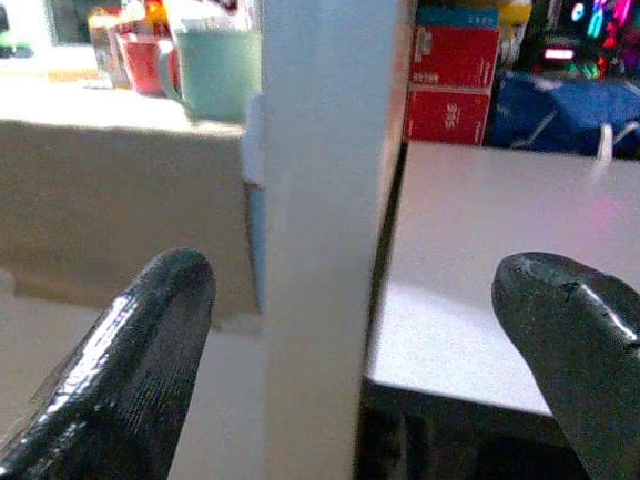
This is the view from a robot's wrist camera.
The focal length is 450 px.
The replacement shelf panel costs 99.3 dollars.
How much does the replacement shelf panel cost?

The replacement shelf panel costs 99.3 dollars.

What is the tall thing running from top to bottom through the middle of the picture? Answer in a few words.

A pale post

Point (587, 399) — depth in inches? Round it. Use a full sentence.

Looking through the camera, point (587, 399) is about 3 inches away.

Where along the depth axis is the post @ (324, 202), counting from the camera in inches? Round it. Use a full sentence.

In camera coordinates, the post @ (324, 202) has a depth of 13 inches.

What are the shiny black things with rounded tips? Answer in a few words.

The gripper's fingers

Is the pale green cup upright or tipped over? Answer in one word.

Upright

